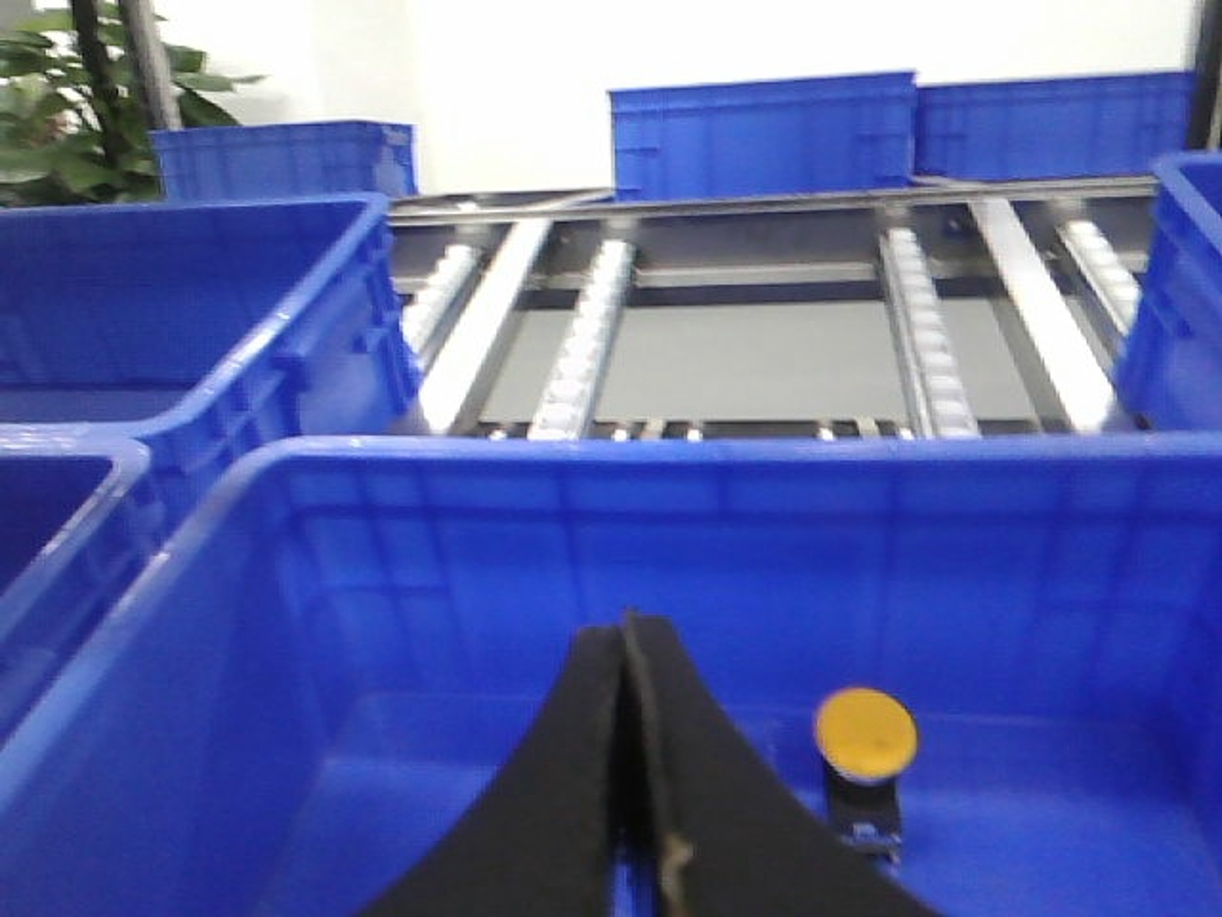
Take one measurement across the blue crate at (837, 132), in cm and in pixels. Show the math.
Actual size ≈ 42.5 cm
Opposite edges: (616, 148), (911, 128)
Size in the image = √((911 - 616)² + (148 - 128)²) = 296 px
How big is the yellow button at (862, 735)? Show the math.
Actual size ≈ 3.8 cm
Opposite edges: (832, 766), (897, 701)
Size in the image = √((897 - 832)² + (766 - 701)²) = 92 px
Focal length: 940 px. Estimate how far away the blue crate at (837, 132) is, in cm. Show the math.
Distance from the camera = focal length × actual size / size in the image = 940 × 42.5 / 296 = 135.0 cm
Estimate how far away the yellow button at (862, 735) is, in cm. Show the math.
Distance from the camera = focal length × actual size / size in the image = 940 × 3.8 / 92 = 38.8 cm
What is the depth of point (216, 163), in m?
1.733
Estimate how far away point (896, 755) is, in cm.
36.2
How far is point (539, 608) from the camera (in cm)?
45.5
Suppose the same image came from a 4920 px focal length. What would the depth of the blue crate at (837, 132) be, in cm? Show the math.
Distance from the camera = focal length × actual size / size in the image = 4920 × 42.5 / 296 = 706.4 cm
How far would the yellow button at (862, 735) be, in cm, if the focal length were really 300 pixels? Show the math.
Distance from the camera = focal length × actual size / size in the image = 300 × 3.8 / 92 = 12.4 cm
